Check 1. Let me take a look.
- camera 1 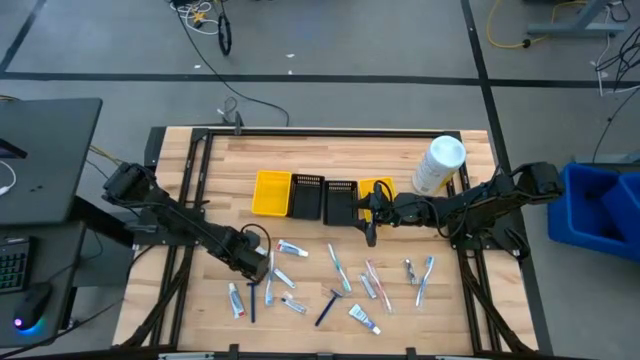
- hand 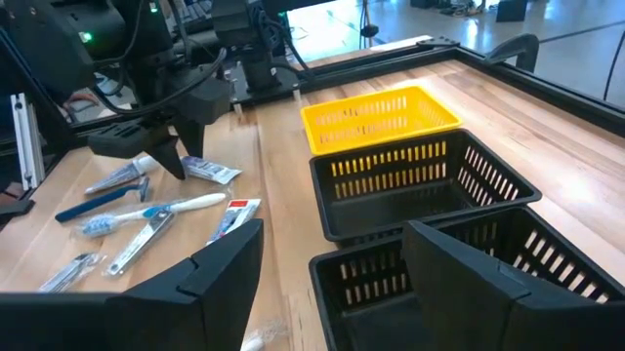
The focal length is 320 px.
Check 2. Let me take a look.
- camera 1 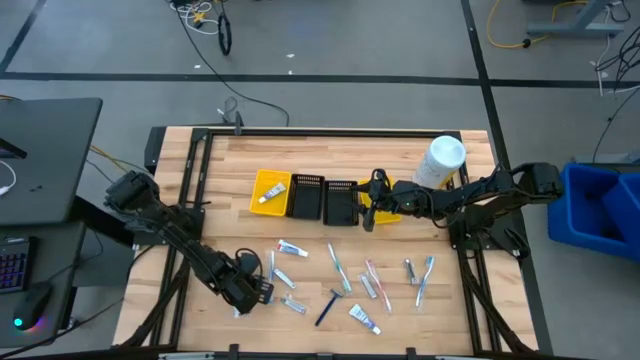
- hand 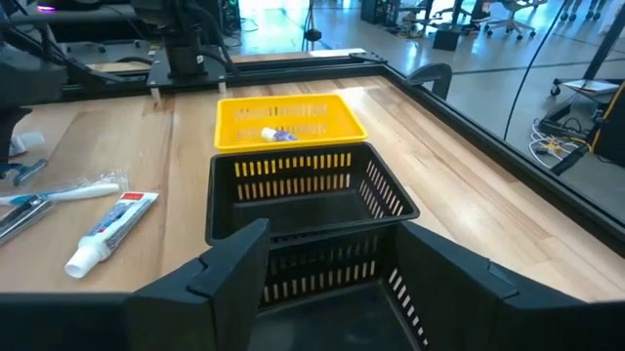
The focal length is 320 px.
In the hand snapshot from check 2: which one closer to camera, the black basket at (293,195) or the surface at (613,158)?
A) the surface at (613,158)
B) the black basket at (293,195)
B
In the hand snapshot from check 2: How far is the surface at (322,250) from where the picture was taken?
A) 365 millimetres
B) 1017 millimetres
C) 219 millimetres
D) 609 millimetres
C
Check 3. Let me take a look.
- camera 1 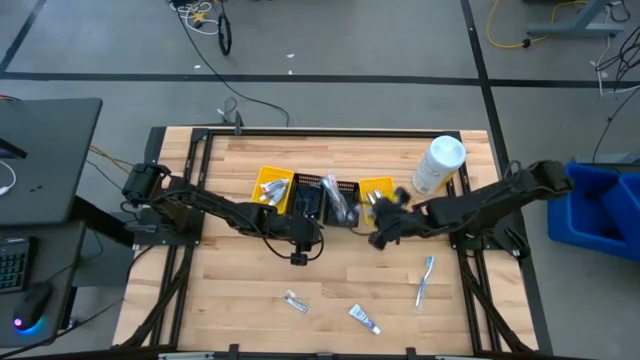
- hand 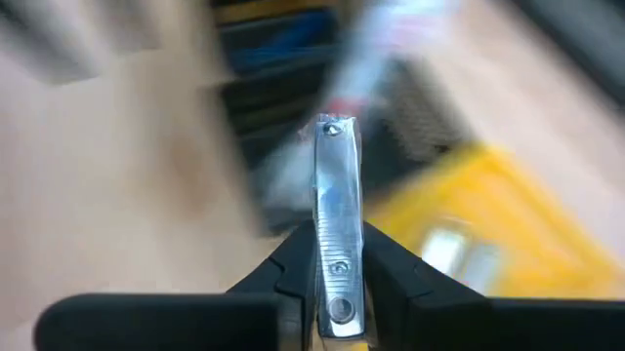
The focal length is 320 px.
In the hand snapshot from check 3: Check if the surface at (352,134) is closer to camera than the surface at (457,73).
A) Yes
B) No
A
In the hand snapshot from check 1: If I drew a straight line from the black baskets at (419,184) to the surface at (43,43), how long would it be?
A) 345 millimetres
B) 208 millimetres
A
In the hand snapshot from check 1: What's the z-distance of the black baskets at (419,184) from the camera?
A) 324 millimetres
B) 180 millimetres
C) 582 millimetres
A
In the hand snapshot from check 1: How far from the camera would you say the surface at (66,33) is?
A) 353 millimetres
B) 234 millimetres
B
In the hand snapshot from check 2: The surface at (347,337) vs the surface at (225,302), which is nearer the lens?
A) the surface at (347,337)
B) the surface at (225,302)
B
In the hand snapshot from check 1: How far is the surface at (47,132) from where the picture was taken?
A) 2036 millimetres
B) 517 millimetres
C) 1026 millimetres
B
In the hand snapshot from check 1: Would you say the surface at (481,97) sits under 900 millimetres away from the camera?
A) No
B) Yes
B
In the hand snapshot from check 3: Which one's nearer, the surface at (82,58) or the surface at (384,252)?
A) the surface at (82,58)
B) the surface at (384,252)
B
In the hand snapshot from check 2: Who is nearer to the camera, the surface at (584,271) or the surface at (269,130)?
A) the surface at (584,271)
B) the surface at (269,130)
A
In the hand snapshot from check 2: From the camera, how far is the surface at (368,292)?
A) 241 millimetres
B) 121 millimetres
A
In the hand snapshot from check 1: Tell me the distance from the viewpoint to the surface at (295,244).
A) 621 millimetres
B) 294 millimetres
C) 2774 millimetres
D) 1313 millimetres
B
